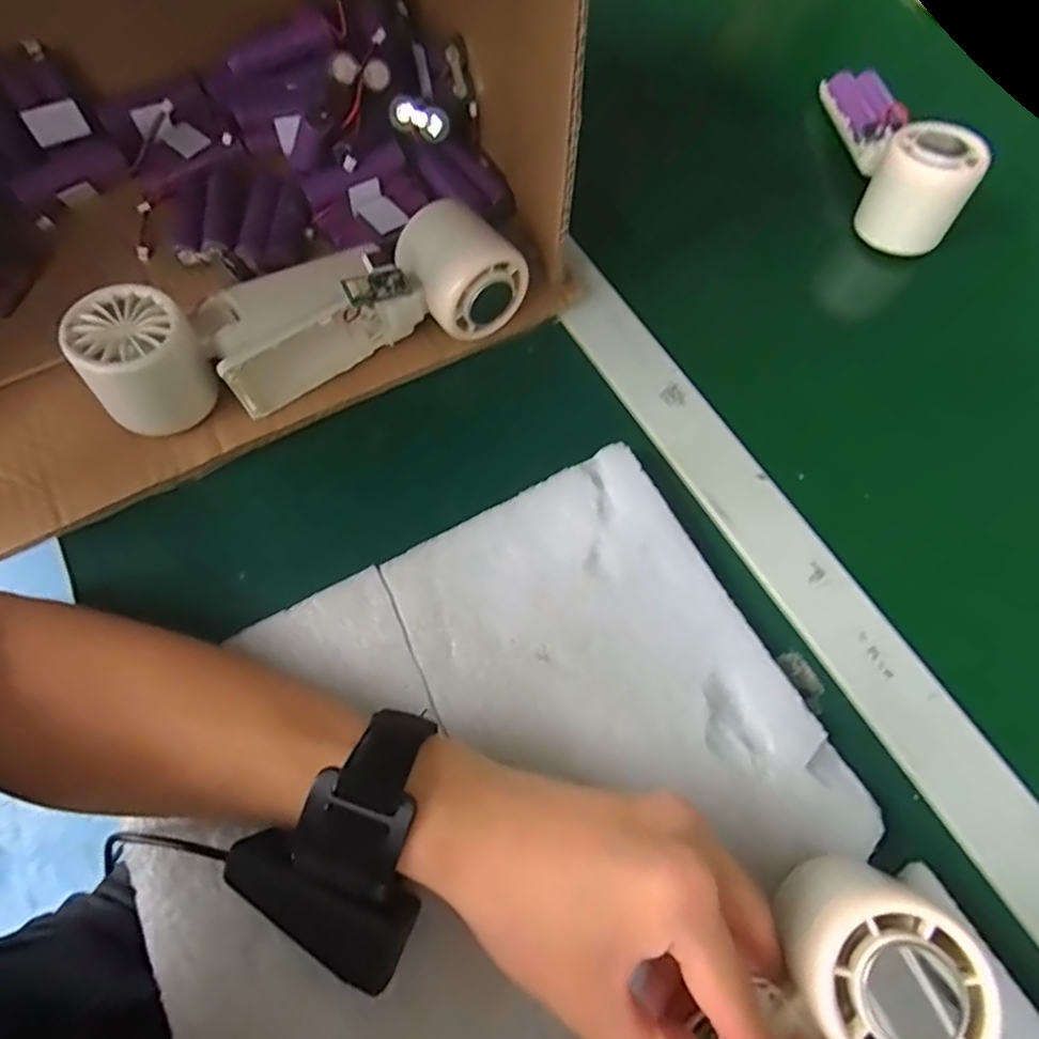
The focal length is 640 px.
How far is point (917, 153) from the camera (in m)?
0.40
